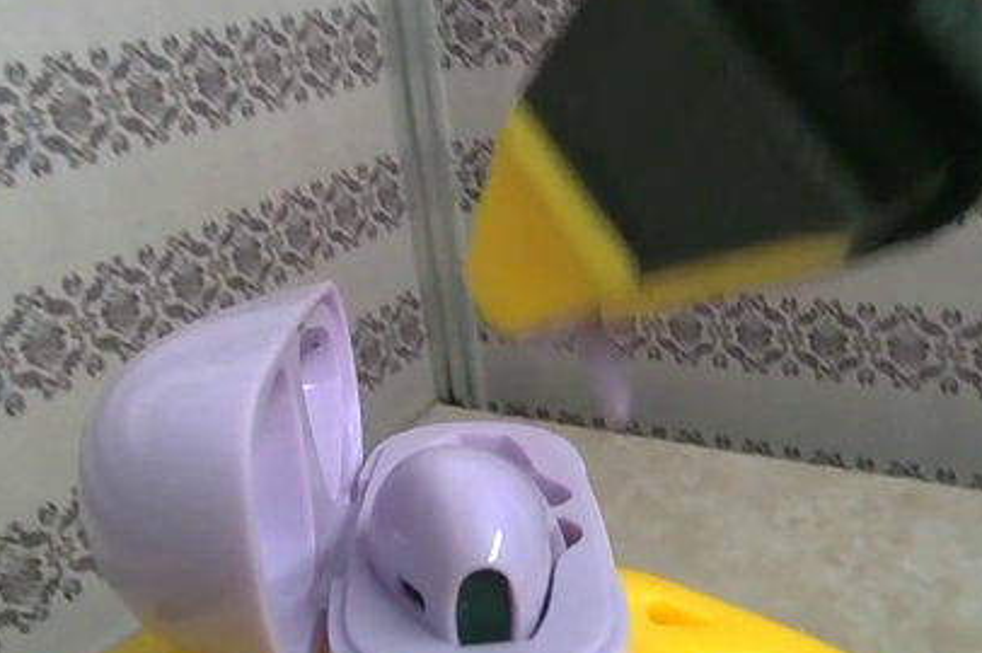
Which side of the seated earbud located at x=468, y=542 is the lid not on, left or right? Right
In a swap of the seated earbud located at x=468, y=542 and the lid, is the lid's trip across the image toward the right or left? Right
